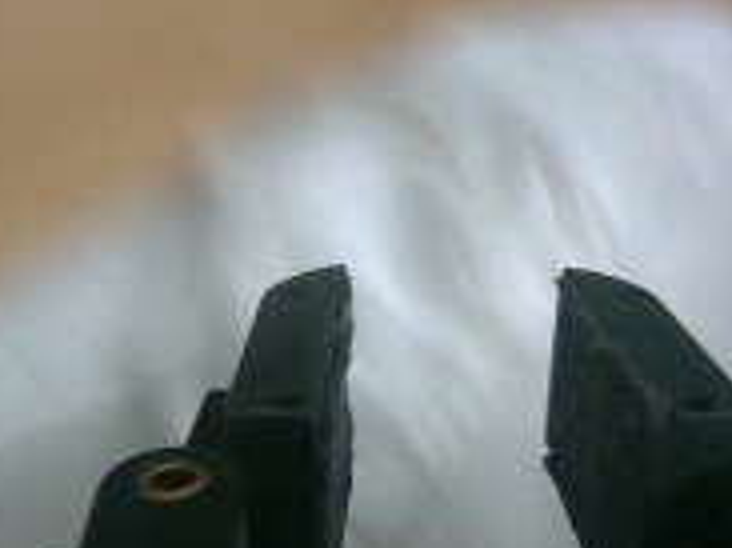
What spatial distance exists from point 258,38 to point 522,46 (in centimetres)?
10.7

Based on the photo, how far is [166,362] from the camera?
212 millimetres

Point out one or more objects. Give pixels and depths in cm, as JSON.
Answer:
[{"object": "garment", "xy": [730, 238], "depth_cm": 31.1}]

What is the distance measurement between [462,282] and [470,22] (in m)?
0.139

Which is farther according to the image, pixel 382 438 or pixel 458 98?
pixel 458 98

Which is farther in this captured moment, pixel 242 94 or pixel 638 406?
pixel 242 94

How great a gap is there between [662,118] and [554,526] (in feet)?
0.635

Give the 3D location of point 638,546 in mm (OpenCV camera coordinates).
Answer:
(24, 24, 76)

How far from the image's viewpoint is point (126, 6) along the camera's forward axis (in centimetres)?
29.0

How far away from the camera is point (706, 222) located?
31.2cm

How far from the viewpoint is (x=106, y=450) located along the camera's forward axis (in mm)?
193

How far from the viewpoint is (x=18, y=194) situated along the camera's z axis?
9.00 inches

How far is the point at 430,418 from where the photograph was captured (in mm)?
220

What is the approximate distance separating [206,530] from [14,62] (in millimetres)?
228

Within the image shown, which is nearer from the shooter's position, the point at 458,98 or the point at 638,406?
the point at 638,406

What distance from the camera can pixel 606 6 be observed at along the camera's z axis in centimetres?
38.8

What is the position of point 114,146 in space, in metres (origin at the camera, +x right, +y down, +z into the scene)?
(-0.072, -0.036, 0.249)

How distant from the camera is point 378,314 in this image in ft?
0.780
